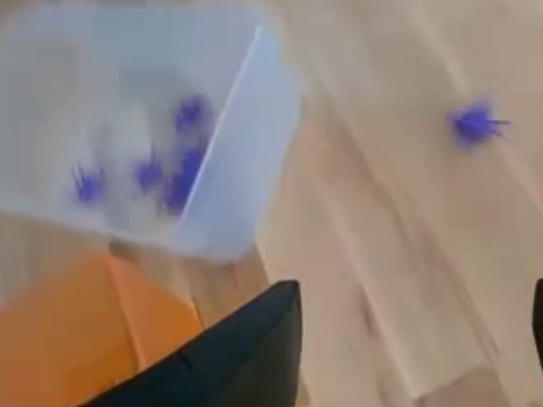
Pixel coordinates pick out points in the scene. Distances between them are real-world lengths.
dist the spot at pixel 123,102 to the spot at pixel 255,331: 33.0 cm
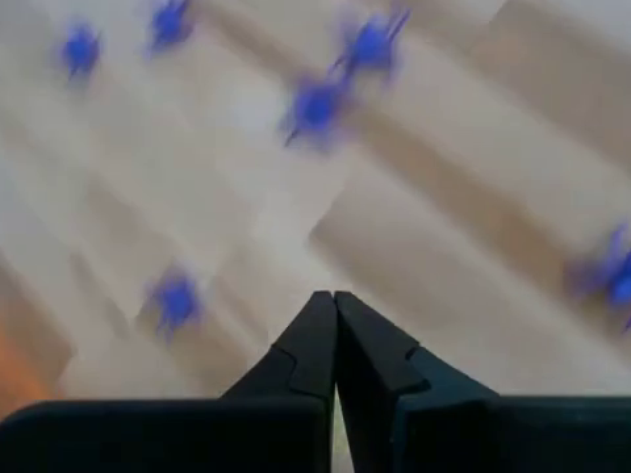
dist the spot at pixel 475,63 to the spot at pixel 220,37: 10.6 cm
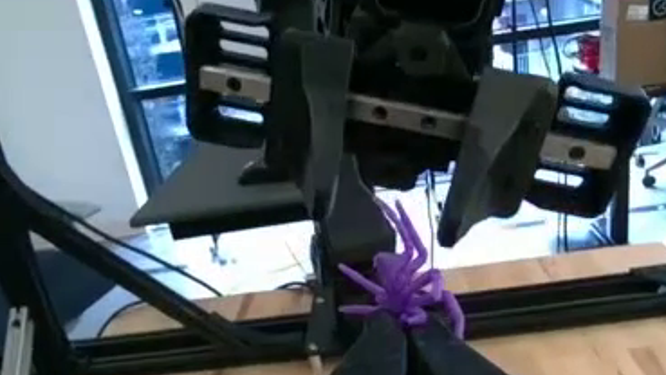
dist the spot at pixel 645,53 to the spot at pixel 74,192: 297.4 cm
